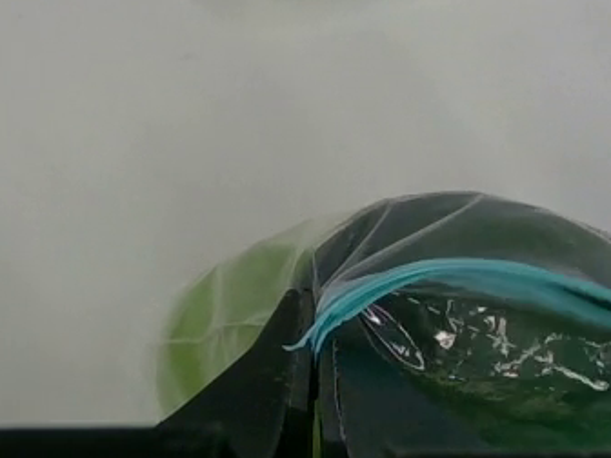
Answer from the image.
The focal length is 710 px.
the surface at x=184, y=115 camera distance:
42.9 centimetres.
the surface at x=464, y=57 depth value:
52.8 centimetres.
the surface at x=46, y=244 depth value:
37.4 centimetres.
